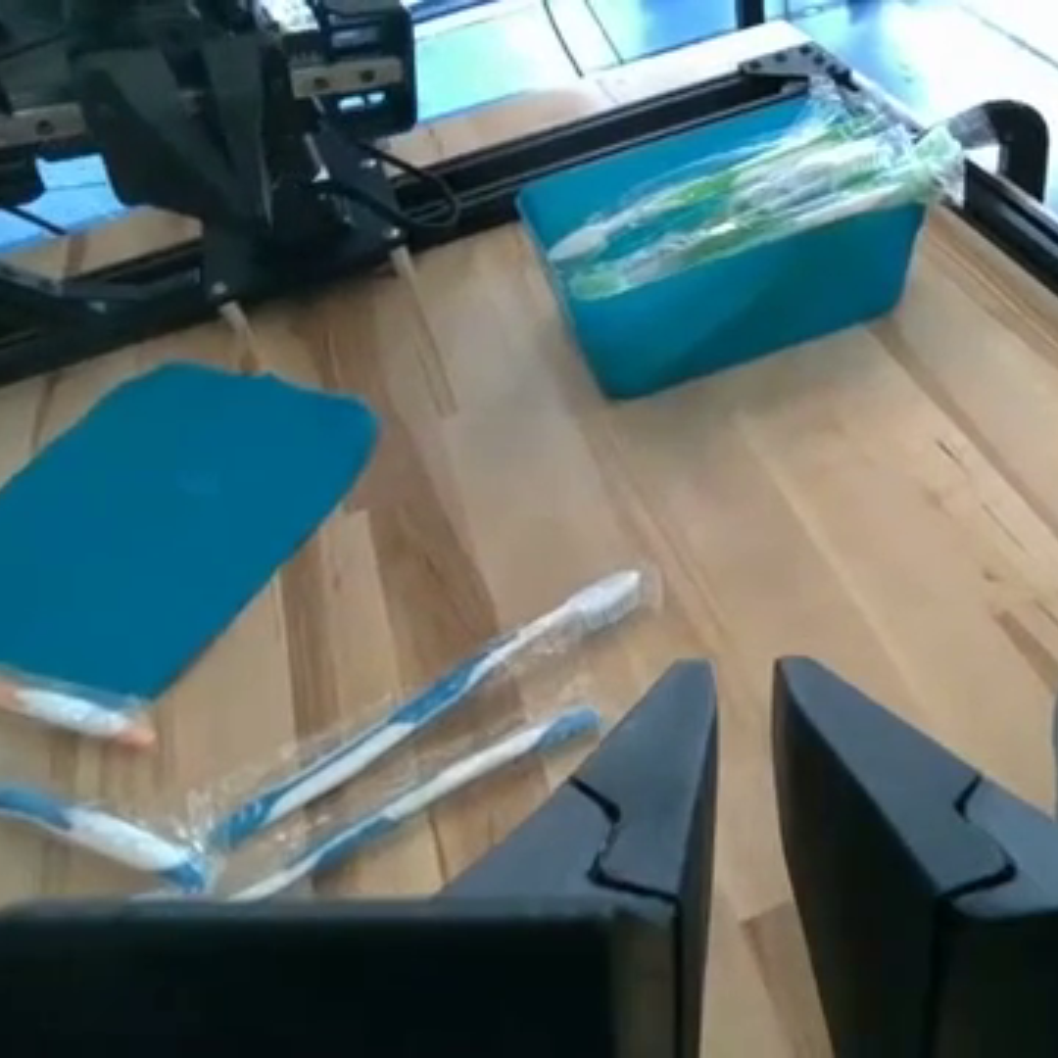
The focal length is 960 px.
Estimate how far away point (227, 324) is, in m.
0.580
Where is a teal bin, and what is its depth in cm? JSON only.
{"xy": [806, 283], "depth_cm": 46.2}
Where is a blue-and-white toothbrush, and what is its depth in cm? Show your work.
Pixel: (609, 598)
Opposite edges: (210, 836), (644, 578)
Apparent span = sqrt((644 - 210)^2 + (836 - 578)^2) = 505 px
Real span ≈ 18.6 cm
Depth = focal length * real span / apparent span = 960 * 18.6 / 505 = 35.4 cm
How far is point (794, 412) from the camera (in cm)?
45.5
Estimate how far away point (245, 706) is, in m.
0.384
